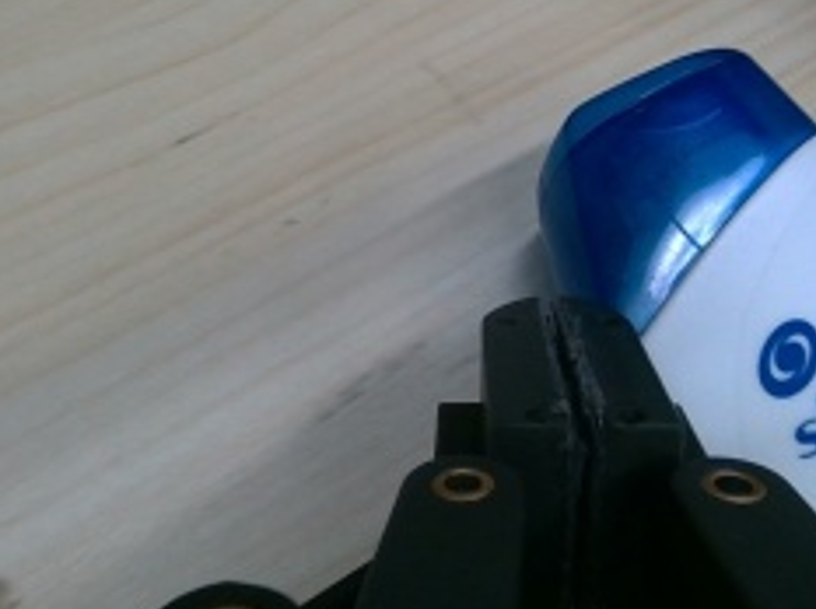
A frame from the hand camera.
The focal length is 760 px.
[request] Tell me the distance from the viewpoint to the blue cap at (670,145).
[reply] About 11.5 centimetres
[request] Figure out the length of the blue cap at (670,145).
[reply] About 3.9 centimetres
